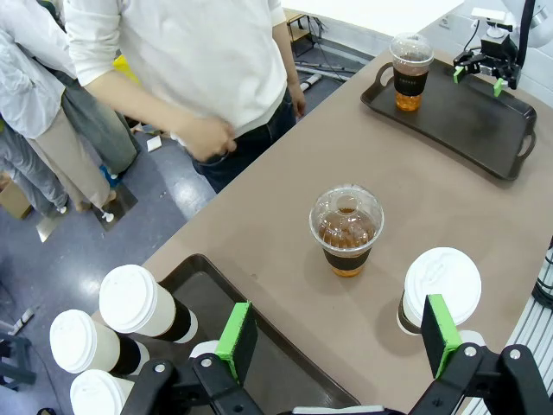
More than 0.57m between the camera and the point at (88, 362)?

No

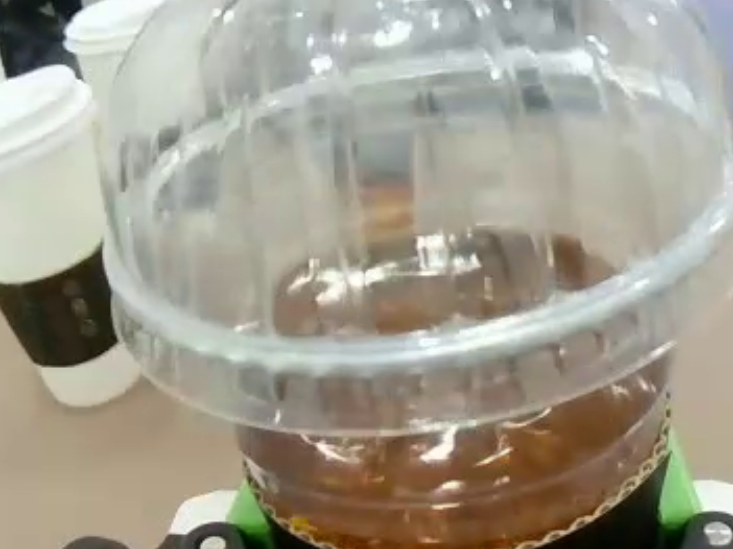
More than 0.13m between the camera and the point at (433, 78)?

No

